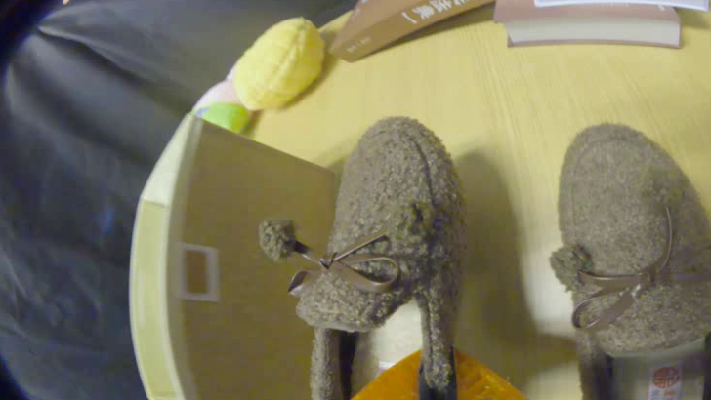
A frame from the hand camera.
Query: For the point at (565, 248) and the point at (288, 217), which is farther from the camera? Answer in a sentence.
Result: The point at (288, 217) is deeper.
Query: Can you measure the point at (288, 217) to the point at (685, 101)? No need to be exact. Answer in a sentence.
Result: I get 34cm.
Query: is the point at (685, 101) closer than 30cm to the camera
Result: Yes.
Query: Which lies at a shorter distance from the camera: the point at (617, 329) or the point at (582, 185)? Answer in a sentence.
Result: The point at (617, 329) is closer to the camera.
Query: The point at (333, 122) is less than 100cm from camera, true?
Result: Yes.
